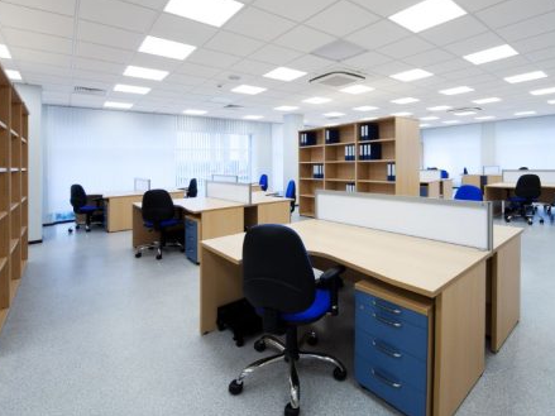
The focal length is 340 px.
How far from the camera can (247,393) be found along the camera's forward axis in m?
1.91

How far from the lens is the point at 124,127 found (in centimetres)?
926

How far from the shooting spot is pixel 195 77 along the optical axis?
597cm

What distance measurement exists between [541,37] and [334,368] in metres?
4.80

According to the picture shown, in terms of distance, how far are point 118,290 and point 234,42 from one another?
3205 millimetres

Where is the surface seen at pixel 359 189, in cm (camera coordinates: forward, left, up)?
(614, -153, 35)

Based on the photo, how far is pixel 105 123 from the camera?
29.4ft

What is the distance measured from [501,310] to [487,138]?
515 inches

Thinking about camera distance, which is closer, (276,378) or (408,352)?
(408,352)

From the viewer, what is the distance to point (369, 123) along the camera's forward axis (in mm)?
5828

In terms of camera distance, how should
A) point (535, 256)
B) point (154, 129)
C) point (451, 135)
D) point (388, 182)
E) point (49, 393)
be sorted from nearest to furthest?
point (49, 393), point (535, 256), point (388, 182), point (154, 129), point (451, 135)

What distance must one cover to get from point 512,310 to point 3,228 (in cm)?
415

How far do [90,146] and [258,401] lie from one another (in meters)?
8.62

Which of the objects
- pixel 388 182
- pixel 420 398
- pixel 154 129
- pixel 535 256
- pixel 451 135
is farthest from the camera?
pixel 451 135

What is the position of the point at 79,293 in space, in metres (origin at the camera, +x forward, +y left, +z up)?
(3.55, 1.96, -0.86)

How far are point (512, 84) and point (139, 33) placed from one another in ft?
22.1

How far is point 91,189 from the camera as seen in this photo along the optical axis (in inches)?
352

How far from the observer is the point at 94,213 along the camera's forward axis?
7.48m

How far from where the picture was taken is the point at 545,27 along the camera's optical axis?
3.78 meters

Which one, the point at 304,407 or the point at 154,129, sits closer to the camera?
the point at 304,407

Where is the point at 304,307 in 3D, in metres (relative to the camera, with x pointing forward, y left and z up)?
(1.67, -0.14, -0.49)

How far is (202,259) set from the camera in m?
2.58

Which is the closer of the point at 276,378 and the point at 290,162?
the point at 276,378
